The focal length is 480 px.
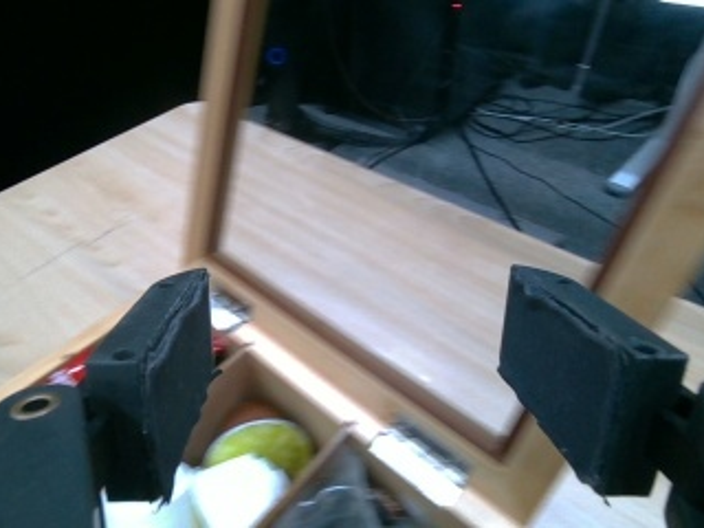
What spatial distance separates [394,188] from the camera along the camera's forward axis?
1.564 feet

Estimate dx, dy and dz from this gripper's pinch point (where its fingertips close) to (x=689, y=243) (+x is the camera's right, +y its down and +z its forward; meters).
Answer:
(0.097, -0.013, 0.032)

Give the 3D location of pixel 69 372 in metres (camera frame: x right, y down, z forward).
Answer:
(-0.147, 0.057, 0.238)

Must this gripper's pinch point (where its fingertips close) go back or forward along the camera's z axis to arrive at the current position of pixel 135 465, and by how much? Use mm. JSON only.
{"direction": "back", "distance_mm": 45}

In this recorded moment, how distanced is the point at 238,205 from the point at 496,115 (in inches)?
66.46

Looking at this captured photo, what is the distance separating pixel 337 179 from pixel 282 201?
64mm

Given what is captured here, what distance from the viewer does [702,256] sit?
144 mm

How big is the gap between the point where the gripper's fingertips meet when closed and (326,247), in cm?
30.2

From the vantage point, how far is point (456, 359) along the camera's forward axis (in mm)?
331

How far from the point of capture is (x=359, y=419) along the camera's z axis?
22.0 cm

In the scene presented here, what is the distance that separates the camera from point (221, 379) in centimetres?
24.2

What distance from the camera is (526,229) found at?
1.434 metres

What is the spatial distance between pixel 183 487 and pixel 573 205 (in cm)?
152.4

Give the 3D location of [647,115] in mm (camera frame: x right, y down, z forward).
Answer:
(1104, -557, 1869)

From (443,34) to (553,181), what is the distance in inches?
23.07

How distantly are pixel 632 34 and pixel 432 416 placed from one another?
2.096 m

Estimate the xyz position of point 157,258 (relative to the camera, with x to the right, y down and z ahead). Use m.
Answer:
(-0.171, -0.005, 0.407)

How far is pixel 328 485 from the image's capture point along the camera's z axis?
0.199 m

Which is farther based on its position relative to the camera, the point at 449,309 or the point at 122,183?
the point at 122,183

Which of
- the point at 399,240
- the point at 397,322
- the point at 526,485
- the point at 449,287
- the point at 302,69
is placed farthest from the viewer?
the point at 302,69

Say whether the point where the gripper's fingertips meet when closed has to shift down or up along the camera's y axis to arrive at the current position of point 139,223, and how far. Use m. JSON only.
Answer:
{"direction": "up", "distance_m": 0.045}

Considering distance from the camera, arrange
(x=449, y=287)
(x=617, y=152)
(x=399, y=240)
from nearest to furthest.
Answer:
(x=449, y=287) < (x=399, y=240) < (x=617, y=152)

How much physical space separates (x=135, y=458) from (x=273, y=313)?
187mm

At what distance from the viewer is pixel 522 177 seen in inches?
63.68

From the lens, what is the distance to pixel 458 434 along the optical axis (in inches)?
7.92

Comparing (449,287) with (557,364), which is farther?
(449,287)

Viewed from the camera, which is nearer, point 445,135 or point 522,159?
point 522,159
